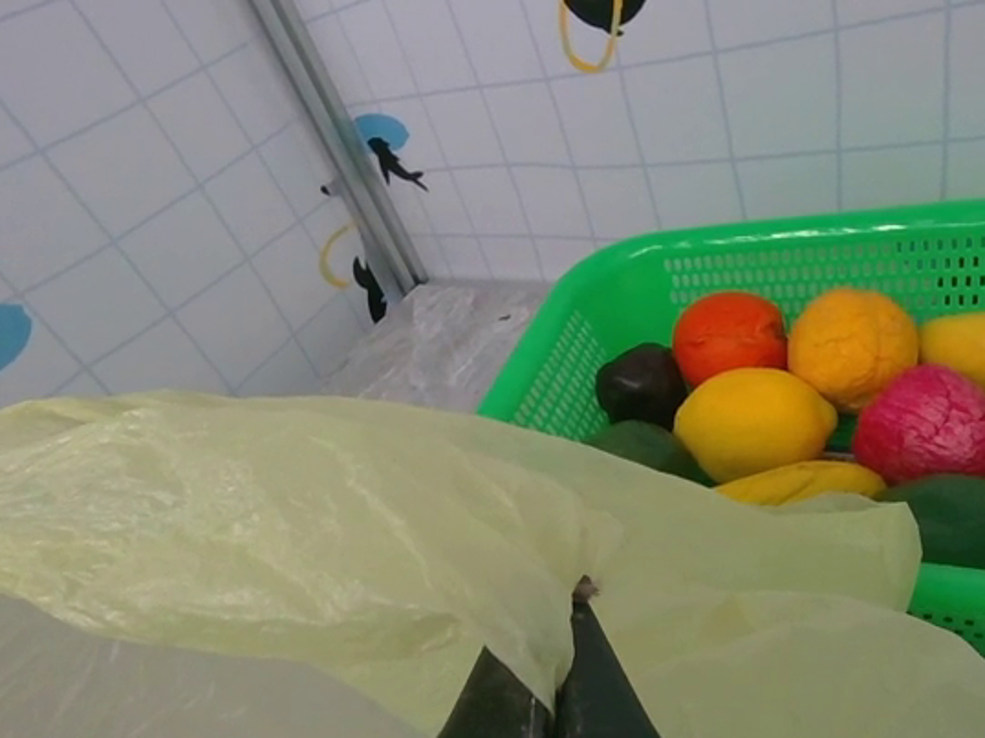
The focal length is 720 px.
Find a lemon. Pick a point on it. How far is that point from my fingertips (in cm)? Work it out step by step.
Where the fingertips would meet: at (547, 625), depth ~ 9.5 cm
Lemon: at (751, 422), depth ~ 39.1 cm
Forward = object depth - fingertip depth = 39.1 - 9.5 = 29.6 cm
Right of the fingertips ~ 11.8 cm
Down from the fingertips ~ -0.3 cm
Straight-line distance = sqrt(forward**2 + right**2 + down**2) = sqrt(29.6**2 + 11.8**2 + (-0.3)**2) = 31.9 cm
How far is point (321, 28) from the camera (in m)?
0.682
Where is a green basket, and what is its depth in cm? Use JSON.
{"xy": [951, 257], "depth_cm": 41.6}
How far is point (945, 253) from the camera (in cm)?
41.7
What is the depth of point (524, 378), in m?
0.432
